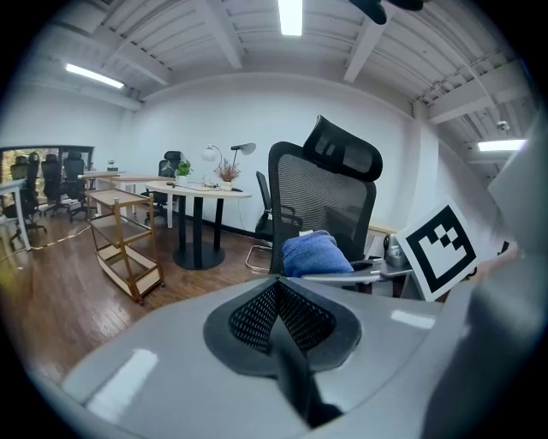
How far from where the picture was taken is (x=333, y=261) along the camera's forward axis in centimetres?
14.6

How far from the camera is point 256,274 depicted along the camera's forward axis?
1.195m

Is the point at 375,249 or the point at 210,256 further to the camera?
the point at 375,249

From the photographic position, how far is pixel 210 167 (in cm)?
183.4

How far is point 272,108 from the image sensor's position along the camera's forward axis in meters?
1.533

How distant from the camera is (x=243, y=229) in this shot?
2001mm

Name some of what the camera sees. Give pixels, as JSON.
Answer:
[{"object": "ceiling strip lights", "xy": [289, 15]}]

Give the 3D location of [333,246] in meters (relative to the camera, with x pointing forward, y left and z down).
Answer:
(0.160, -0.079, 0.041)

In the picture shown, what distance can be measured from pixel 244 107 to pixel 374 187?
2029 millimetres

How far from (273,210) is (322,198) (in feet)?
0.595

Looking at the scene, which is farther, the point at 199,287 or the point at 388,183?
the point at 388,183

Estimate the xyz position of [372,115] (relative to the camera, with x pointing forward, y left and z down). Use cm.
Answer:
(135.2, -146.6, -150.0)

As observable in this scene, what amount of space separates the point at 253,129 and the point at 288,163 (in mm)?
1683

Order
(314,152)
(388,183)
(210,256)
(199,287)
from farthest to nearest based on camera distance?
(388,183)
(210,256)
(199,287)
(314,152)

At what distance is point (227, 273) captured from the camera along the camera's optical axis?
111.6cm

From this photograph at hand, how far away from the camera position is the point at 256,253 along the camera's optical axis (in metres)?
1.597

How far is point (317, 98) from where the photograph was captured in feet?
4.633

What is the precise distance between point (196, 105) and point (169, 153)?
3.156 ft
